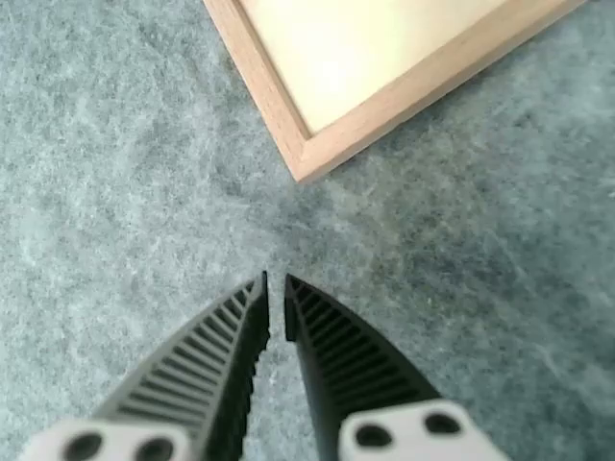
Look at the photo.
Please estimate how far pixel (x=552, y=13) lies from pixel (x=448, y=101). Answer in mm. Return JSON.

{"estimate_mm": 33}

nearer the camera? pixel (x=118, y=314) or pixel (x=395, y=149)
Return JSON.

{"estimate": "pixel (x=395, y=149)"}

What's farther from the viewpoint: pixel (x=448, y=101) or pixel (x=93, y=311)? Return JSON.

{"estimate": "pixel (x=93, y=311)"}

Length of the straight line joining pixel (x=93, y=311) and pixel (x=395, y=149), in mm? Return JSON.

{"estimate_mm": 141}

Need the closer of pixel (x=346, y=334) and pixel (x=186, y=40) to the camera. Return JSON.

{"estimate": "pixel (x=346, y=334)"}

